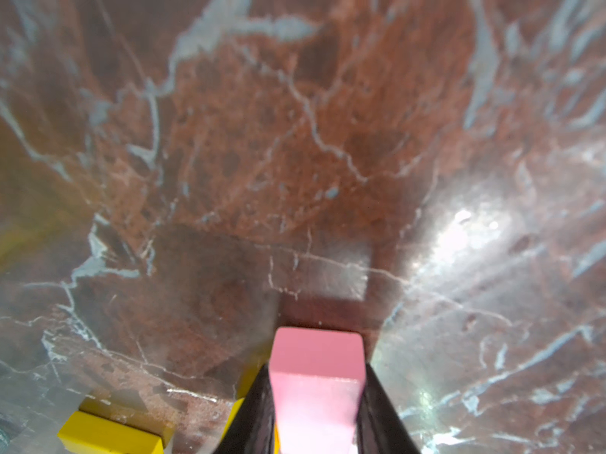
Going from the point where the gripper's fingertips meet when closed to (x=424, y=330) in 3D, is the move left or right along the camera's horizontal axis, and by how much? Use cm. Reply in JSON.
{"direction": "right", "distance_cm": 3.3}

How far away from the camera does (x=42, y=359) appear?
145 millimetres

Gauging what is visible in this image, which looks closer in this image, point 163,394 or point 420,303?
point 420,303

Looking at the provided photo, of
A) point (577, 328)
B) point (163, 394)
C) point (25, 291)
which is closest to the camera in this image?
point (577, 328)

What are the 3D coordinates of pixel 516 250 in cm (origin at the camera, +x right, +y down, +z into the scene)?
(5.2, 0.5, 6.0)

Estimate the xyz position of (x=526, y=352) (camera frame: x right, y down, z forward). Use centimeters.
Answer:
(6.9, 3.6, 7.6)

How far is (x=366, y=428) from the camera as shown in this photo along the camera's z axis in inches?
3.08

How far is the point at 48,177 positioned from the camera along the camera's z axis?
0.077 meters

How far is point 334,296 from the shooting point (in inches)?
3.12

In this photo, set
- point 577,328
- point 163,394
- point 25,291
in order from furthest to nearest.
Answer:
point 163,394 → point 25,291 → point 577,328

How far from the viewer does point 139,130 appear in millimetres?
63

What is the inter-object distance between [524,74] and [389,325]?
6.8 cm

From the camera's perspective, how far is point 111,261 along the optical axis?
91 mm

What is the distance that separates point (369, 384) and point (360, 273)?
0.111 feet

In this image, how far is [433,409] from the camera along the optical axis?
102mm

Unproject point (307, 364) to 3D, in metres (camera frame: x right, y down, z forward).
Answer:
(0.001, 0.039, 0.077)

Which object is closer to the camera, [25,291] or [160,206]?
[160,206]

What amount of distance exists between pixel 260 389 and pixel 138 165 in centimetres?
6.8

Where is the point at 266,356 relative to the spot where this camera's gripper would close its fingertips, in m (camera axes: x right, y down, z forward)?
(-0.020, -0.002, 0.009)

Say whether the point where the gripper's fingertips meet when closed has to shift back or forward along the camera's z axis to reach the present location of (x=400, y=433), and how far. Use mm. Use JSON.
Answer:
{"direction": "back", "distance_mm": 34}

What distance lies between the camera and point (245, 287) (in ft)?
0.278

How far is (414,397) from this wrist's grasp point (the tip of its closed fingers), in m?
0.042

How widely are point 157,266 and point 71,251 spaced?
0.105ft

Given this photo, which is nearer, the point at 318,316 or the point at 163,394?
the point at 318,316

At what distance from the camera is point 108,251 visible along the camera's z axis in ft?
0.289

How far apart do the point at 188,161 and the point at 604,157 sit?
0.089m

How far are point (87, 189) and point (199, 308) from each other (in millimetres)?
49
